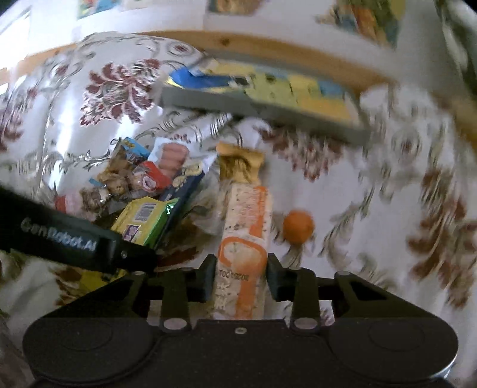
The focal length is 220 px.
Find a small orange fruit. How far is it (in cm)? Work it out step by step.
Location: (298, 225)
Opposite edges: (298, 209), (298, 244)
Size in pixels = 244 - 209 = 35 px
Physical size: about 3.7 cm
Depth = focal length * physical size / size in pixels = 220 * 3.7 / 35 = 23.3 cm
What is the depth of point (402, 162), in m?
0.278
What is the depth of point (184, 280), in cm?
8.6
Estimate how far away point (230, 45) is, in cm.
44.6
